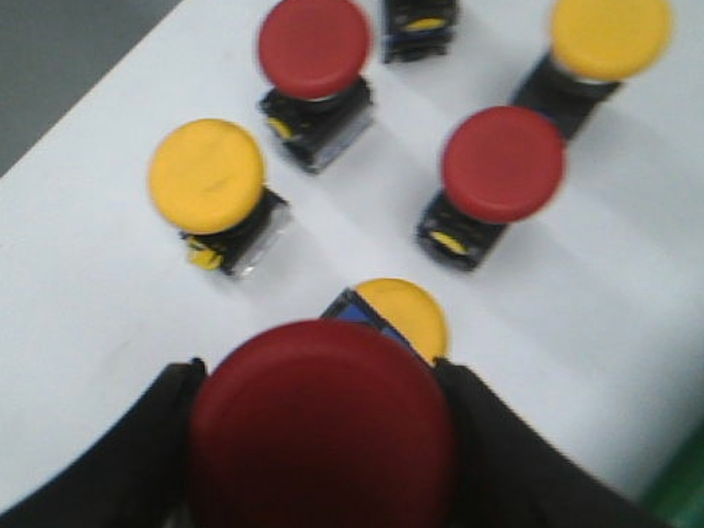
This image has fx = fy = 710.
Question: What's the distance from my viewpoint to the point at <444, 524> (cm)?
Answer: 9.7 cm

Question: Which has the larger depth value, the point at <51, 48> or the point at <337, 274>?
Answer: The point at <51, 48>

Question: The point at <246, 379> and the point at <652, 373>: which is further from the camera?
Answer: The point at <652, 373>

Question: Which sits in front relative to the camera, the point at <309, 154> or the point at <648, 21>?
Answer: The point at <648, 21>

